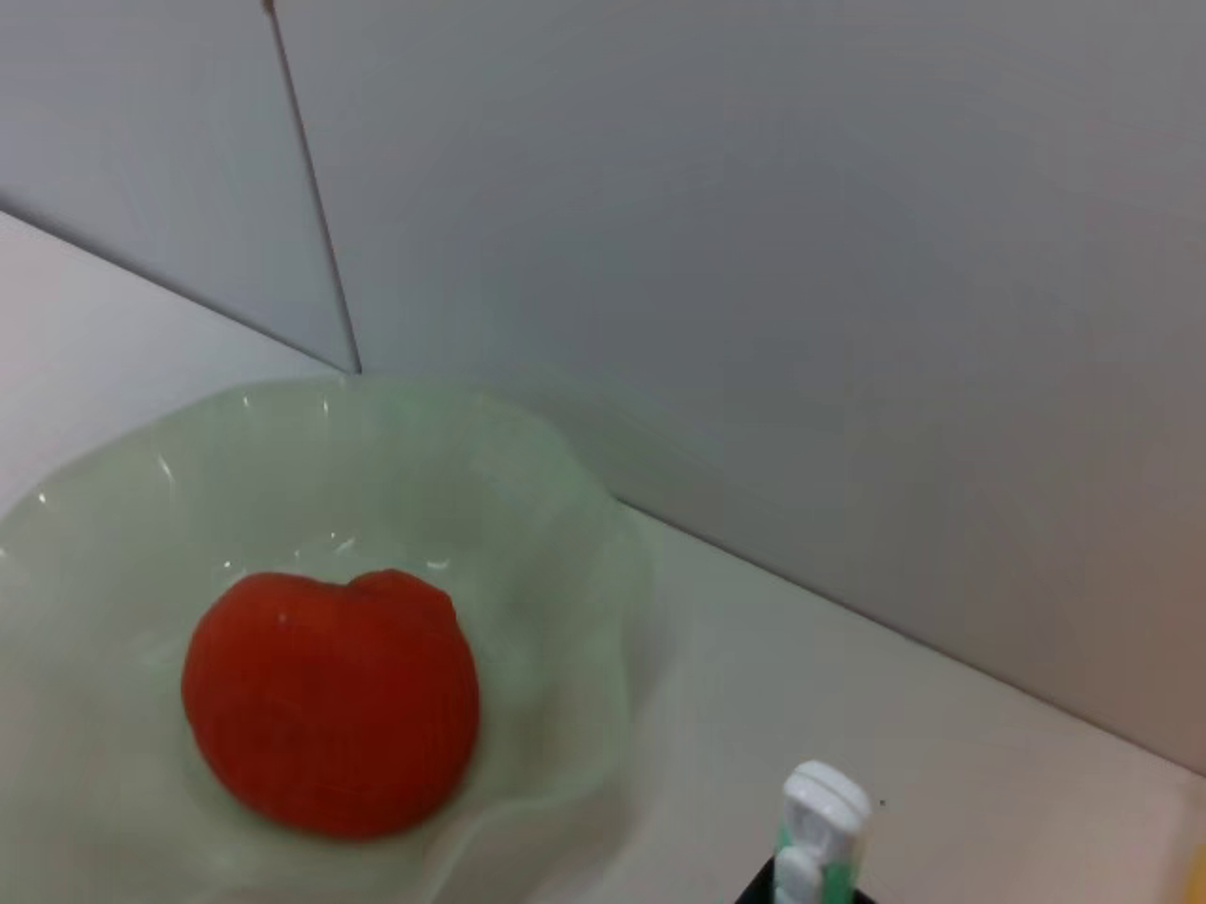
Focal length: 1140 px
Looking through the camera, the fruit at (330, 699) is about 31.9 cm away.
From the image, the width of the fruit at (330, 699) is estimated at 8.6 cm.
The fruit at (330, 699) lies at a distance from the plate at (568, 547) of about 9.9 cm.
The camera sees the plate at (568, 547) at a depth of 38.5 cm.
